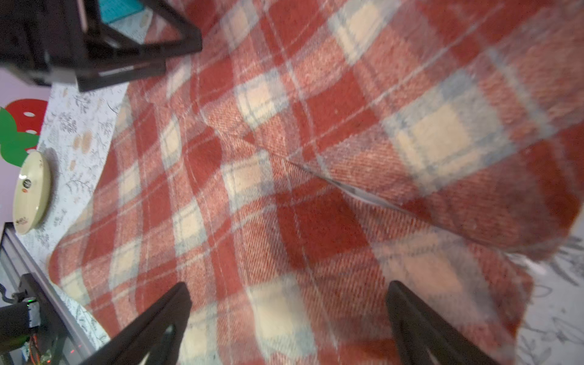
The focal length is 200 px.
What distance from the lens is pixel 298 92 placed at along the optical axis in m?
0.149

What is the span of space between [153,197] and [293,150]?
0.587ft

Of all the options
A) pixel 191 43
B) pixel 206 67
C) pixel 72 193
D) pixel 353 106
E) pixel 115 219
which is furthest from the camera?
pixel 72 193

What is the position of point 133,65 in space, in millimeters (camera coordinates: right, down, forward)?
(-97, -66, 128)

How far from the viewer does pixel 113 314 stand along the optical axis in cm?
24.2

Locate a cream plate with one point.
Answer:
(31,192)

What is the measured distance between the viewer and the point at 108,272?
0.256 m

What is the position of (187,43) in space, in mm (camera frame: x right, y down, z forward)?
(-71, -88, 144)

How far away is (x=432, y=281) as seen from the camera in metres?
0.105

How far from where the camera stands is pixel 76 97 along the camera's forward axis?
38.8cm

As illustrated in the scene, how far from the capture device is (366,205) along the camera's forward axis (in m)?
0.119

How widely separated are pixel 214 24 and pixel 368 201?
0.730ft

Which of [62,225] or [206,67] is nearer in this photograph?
[206,67]

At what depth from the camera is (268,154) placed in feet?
0.511

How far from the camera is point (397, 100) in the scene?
0.110 metres

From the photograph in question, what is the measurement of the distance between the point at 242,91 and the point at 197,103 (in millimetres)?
55

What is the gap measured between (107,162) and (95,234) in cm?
9.5

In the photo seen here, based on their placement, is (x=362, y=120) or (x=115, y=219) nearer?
(x=362, y=120)
